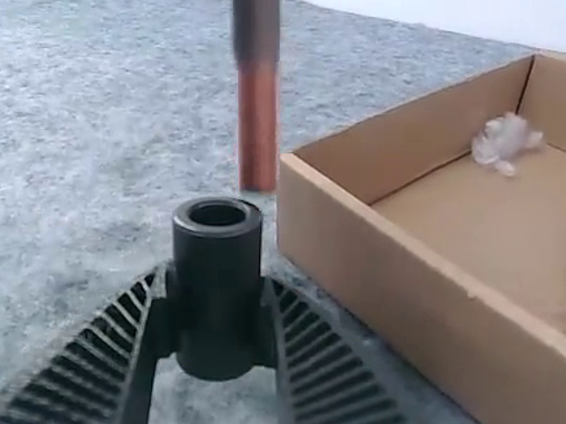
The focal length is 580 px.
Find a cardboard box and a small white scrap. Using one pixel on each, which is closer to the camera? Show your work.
Cardboard box: pixel (444, 273), depth ≈ 13.6 cm
Small white scrap: pixel (508, 137), depth ≈ 25.1 cm
Compare the depths: 13.6 < 25.1
Closer to the camera: cardboard box
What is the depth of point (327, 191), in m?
0.164
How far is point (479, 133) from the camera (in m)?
0.257
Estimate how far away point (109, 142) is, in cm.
26.9
